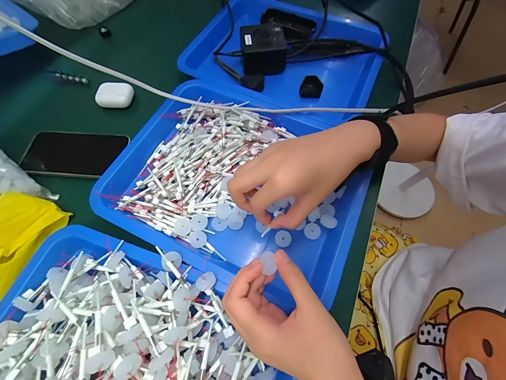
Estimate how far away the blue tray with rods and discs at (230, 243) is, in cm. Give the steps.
Opposite edges: (95, 183), (343, 269)
True span ≈ 37.5 cm
Span in pixels = √((343 − 95)² + (269 − 183)²) = 262 px
Focal length ≈ 220 px
Depth = focal length × true span / span in pixels = 220 × 37.5 / 262 = 31.5 cm
